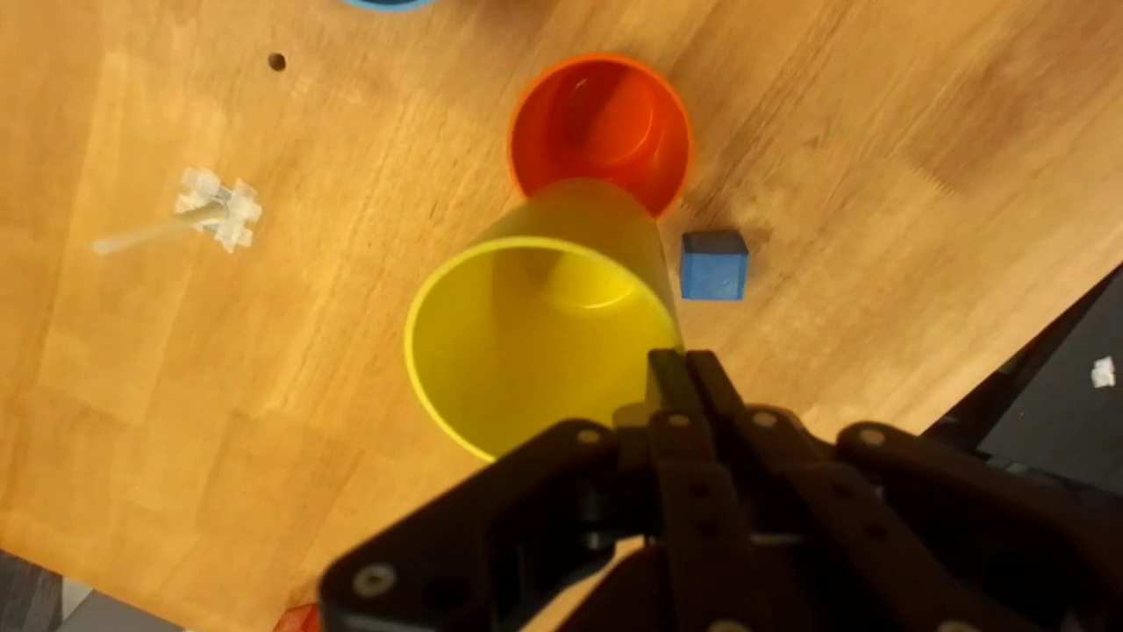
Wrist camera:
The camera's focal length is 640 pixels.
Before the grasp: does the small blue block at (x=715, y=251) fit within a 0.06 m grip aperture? yes
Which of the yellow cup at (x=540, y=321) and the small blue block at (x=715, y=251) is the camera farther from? small blue block
